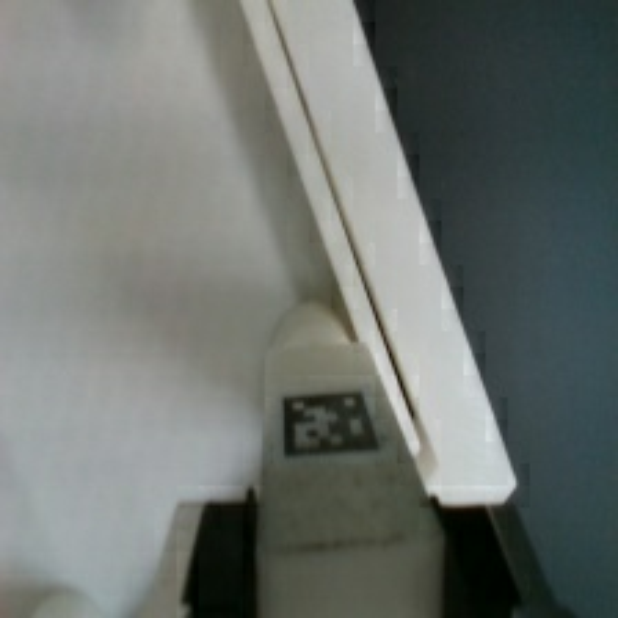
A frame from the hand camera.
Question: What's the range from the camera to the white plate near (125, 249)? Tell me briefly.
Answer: It's 16.1 centimeters away.

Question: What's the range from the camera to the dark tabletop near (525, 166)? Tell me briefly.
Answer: It's 16.7 centimeters away.

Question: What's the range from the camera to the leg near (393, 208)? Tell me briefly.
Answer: It's 13.7 centimeters away.

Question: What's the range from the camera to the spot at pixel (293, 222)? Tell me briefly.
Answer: It's 16.2 centimeters away.

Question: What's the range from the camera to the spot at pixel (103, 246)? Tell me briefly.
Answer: It's 16.0 centimeters away.

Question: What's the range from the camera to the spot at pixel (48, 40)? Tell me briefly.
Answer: It's 15.3 centimeters away.

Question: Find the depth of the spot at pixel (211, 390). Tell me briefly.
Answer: I'd say 16.7 centimeters.

